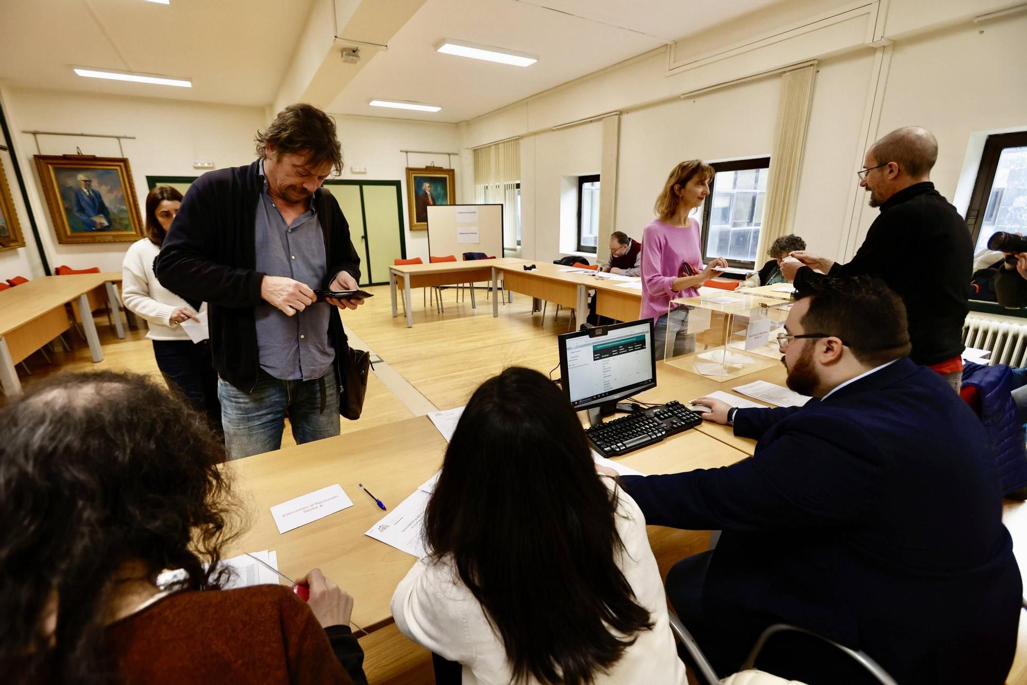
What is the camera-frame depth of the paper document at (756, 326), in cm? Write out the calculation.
Edge pixels: (760, 307), (751, 350)
True span across the line of sight ≈ 22.8 cm
Span in pixels = √((760 - 751)² + (350 - 307)²) = 44 px
Focal length ≈ 450 px
Depth = focal length · true span / span in pixels = 450 · 22.8 / 44 = 233.2 cm
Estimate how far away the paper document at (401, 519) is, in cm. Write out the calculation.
Edge pixels: (418, 489), (418, 558)
True span across the line of sight ≈ 17.3 cm
Span in pixels = 558 - 489 = 69 px
Depth = focal length · true span / span in pixels = 450 · 17.3 / 69 = 112.8 cm
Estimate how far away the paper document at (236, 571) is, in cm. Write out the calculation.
Edge pixels: (156, 579), (277, 566)
True span across the line of sight ≈ 26.6 cm
Span in pixels = √((277 - 156)² + (579 - 566)²) = 122 px
Depth = focal length · true span / span in pixels = 450 · 26.6 / 122 = 98.1 cm
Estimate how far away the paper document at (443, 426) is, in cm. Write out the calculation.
Edge pixels: (427, 415), (461, 415)
True span across the line of sight ≈ 12.9 cm
Span in pixels = 461 - 427 = 34 px
Depth = focal length · true span / span in pixels = 450 · 12.9 / 34 = 170.7 cm
